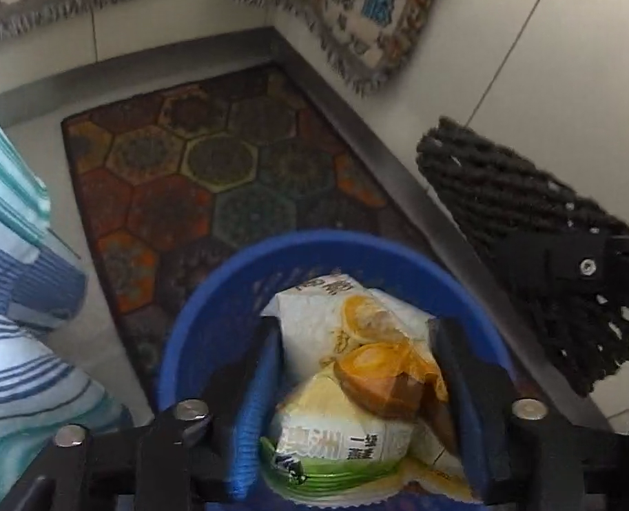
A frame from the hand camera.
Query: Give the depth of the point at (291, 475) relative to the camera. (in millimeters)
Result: 87
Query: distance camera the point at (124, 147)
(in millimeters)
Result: 649
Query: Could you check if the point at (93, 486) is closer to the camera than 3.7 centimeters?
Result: no
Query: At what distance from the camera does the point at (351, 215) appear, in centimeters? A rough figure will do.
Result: 67
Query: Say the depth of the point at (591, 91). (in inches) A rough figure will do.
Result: 13
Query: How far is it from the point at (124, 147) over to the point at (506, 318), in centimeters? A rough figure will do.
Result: 66
